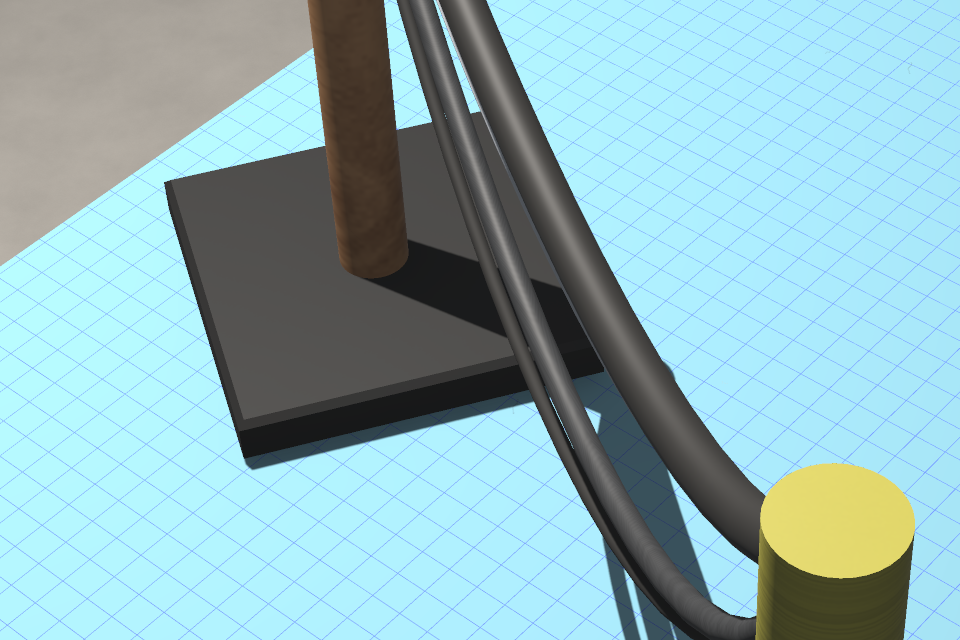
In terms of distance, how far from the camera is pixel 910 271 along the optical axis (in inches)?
28.90

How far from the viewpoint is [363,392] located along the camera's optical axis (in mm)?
689

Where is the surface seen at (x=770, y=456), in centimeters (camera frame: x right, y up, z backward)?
(8.0, -3.7, -68.3)

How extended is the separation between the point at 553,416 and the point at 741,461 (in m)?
0.18

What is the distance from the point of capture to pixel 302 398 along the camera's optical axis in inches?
27.08

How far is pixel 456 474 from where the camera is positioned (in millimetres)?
685

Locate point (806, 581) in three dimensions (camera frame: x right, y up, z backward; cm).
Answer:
(4.3, -3.4, -32.7)

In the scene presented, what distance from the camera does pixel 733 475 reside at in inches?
15.15

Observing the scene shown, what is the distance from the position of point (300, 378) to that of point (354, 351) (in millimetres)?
18

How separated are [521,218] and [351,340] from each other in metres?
0.07

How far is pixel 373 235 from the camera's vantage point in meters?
0.71

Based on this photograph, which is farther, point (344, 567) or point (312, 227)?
point (312, 227)

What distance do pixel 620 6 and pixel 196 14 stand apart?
123.6 centimetres

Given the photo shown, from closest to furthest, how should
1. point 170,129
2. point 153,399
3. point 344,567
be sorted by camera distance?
point 344,567 < point 153,399 < point 170,129

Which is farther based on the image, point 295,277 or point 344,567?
point 295,277

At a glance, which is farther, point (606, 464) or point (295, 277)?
point (295, 277)

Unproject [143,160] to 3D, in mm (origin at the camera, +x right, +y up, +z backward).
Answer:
(-257, 122, -1899)

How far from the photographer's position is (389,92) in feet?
2.24

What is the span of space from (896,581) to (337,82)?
1.212 feet

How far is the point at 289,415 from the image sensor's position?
68.5 cm

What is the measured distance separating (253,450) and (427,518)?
5.4 centimetres

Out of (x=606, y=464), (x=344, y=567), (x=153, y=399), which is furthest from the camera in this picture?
(x=153, y=399)

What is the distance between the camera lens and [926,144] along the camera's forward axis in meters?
0.78
